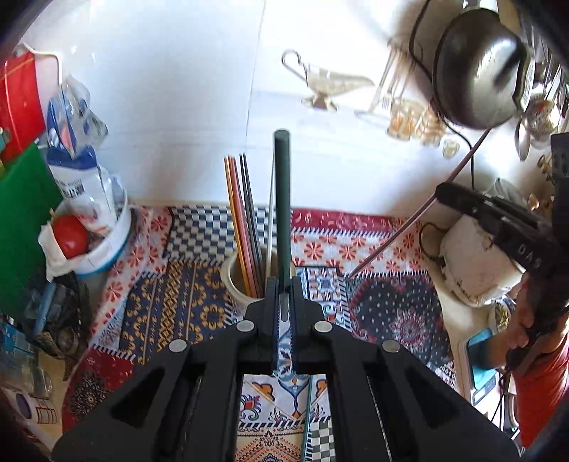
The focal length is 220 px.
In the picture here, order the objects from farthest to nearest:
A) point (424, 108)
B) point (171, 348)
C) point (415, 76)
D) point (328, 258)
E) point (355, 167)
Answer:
point (328, 258) > point (355, 167) > point (424, 108) > point (415, 76) > point (171, 348)

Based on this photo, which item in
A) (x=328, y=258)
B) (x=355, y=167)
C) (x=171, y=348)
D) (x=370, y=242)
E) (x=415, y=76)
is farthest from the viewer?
(x=370, y=242)

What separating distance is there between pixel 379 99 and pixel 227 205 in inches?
12.82

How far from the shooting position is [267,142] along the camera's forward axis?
0.32 m

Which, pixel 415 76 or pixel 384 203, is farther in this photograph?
pixel 384 203

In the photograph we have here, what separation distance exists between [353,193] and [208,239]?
0.978ft

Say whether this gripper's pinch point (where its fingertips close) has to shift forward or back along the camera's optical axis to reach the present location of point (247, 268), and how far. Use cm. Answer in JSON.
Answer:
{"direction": "forward", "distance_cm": 16.7}

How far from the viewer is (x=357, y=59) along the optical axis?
0.21 meters

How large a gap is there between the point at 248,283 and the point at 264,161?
19.5cm

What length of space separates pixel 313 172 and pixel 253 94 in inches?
6.75

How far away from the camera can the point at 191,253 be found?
37.9 cm

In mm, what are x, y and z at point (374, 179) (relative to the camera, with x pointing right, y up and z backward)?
(172, 96, -388)

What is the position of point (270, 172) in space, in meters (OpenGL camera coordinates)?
(-0.024, 0.097, -0.365)

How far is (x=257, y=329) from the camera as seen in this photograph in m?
0.08

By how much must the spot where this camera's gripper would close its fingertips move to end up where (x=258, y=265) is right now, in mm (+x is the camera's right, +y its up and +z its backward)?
(-38, -18, -179)

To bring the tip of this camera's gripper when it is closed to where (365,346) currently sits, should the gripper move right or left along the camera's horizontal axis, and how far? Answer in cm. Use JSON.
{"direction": "right", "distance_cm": 3.0}

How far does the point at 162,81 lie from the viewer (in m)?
0.21

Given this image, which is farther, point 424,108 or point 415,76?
point 424,108

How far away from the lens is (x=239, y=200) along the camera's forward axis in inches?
10.66

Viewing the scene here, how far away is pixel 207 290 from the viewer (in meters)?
0.34

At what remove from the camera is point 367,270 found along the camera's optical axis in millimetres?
424

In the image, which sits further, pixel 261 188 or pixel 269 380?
pixel 261 188

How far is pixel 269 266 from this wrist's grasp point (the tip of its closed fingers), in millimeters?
182

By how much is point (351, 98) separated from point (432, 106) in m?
0.15

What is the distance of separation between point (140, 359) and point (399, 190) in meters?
0.58

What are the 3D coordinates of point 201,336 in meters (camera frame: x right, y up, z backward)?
(-0.130, -0.168, -0.294)

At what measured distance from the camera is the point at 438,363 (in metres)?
0.30
